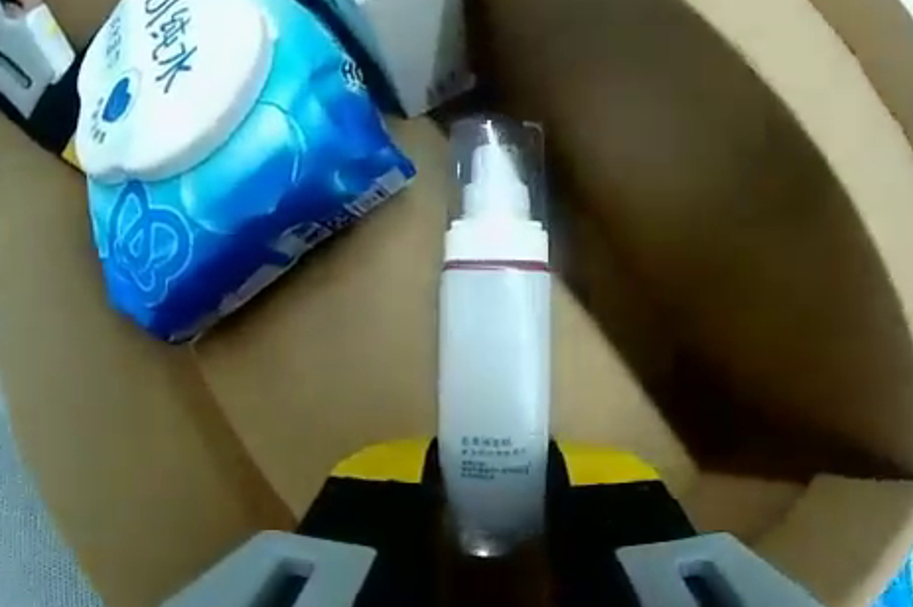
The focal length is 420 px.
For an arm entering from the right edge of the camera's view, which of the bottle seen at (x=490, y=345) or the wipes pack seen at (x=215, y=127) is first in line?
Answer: the bottle
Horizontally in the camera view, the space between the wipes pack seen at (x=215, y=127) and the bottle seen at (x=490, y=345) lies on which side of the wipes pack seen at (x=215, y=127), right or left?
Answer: right
